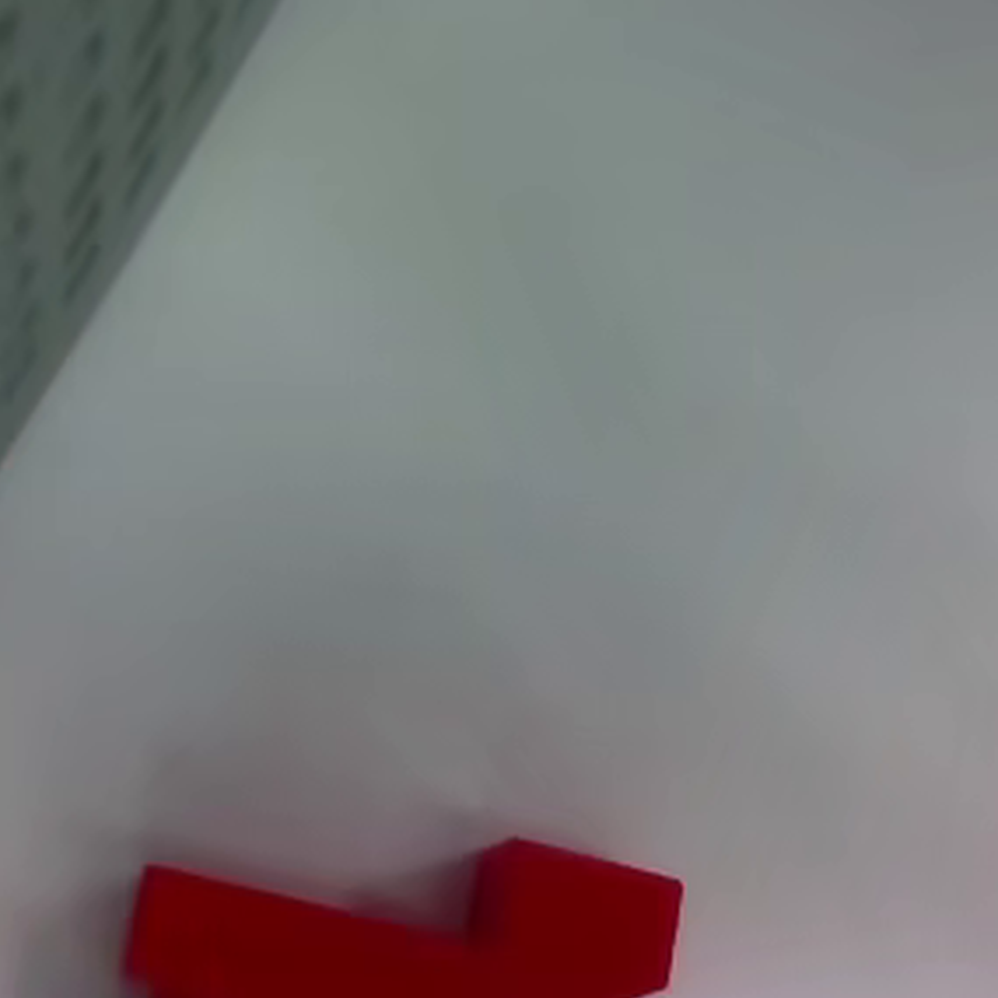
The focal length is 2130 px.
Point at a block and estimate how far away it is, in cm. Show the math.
Position in the image: (397, 943)
Opposite edges: (127, 934), (677, 934)
Apparent span = 677 - 127 = 550 px
Physical span ≈ 4.8 cm
Distance = focal length * physical span / apparent span = 2130 * 4.8 / 550 = 18.6 cm
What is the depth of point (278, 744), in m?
0.203
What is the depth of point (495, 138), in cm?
22.5
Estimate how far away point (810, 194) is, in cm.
22.6
